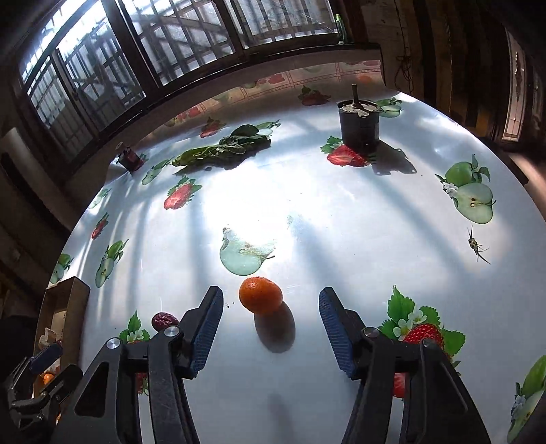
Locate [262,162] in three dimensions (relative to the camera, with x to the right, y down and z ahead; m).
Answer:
(-0.010, -0.110, 0.301)

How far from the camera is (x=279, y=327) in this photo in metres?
0.153

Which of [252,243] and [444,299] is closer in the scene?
[444,299]

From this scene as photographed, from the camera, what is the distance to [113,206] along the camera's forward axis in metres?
0.418

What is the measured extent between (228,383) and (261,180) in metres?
0.238

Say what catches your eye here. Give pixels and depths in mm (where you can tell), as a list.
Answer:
- small orange mandarin (260, 299): 143 mm
- black pot (358, 124): 230 mm
- insect (474, 243)

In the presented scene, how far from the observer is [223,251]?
21.7 cm

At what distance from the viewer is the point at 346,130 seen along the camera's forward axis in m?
0.253

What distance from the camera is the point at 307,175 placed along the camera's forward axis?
25.4 cm

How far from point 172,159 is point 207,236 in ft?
1.045

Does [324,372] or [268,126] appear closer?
[324,372]

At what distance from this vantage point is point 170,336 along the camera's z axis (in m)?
0.070

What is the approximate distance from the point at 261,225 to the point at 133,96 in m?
1.530

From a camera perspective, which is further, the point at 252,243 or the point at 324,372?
the point at 252,243

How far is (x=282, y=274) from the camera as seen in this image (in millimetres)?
182

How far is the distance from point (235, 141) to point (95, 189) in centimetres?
178.7

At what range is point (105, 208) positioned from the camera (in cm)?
43.4

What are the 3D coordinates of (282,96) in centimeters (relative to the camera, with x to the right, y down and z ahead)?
(3.1, -34.8, 44.0)
